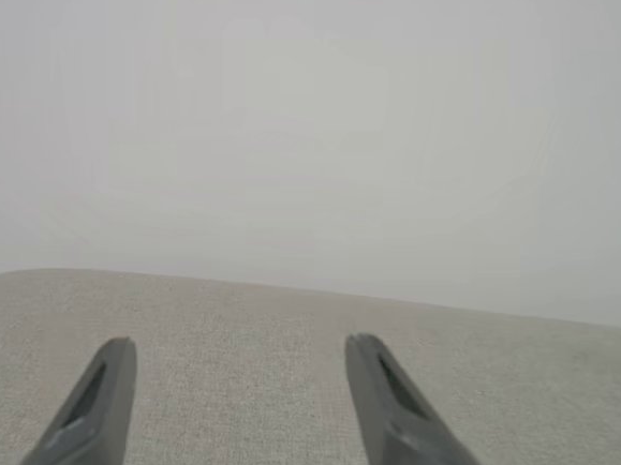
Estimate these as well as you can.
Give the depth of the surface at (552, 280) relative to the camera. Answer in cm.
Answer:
71.7 cm
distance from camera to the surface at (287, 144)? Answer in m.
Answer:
0.609 m
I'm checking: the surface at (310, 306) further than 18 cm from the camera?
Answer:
Yes
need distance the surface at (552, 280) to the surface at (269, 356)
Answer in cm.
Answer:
48.8 cm
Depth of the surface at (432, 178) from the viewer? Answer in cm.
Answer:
64.5 cm
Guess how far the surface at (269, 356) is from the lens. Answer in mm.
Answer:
370 mm
